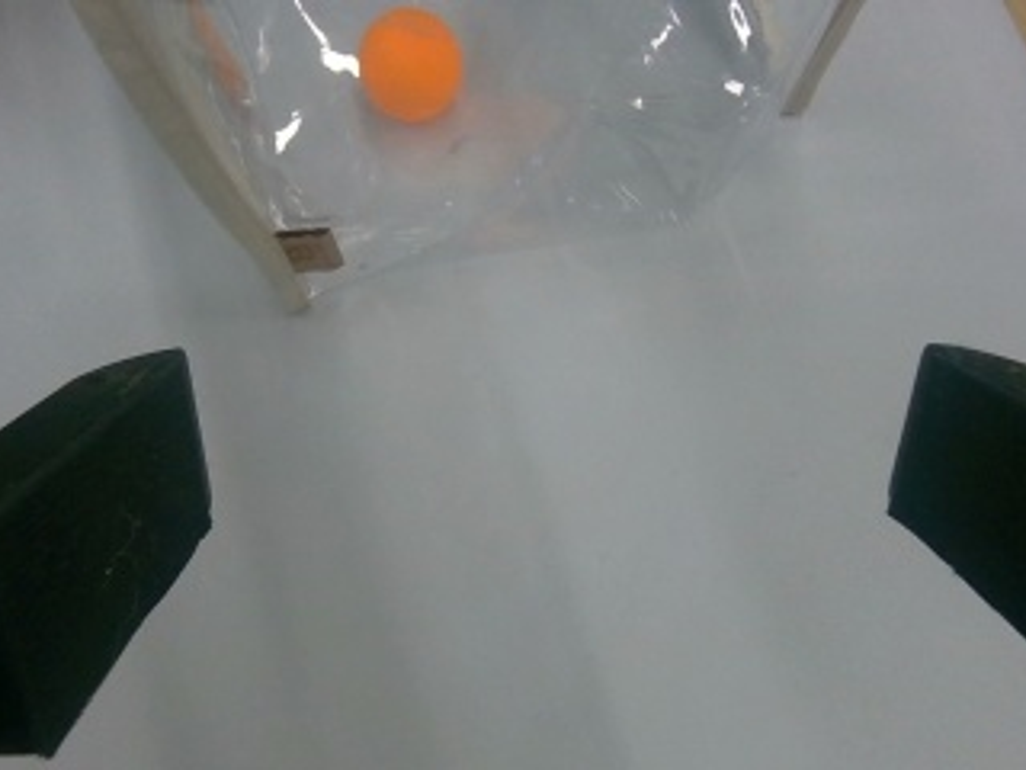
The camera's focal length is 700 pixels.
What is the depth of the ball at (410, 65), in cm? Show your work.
True size ~ 4.1 cm
Edge pixels: (360, 65), (463, 65)
Size in pixels = 463 - 360 = 103 px
Depth = focal length * true size / size in pixels = 700 * 4.1 / 103 = 27.9 cm
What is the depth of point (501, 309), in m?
0.277
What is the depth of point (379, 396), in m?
0.271
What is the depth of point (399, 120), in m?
0.289
